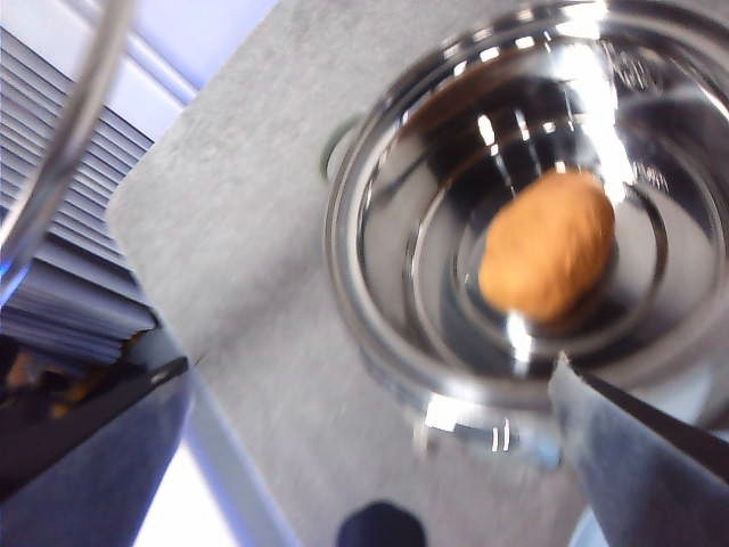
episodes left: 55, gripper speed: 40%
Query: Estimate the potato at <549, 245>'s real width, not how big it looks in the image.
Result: Just about 8.9 cm.
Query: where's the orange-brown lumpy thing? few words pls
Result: inside the shiny metal bowl
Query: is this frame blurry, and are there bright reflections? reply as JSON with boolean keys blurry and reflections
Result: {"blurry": true, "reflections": true}
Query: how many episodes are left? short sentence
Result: There are 55 episodes left.
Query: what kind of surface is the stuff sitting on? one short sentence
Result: It's sitting on a flat, light grey countertop.
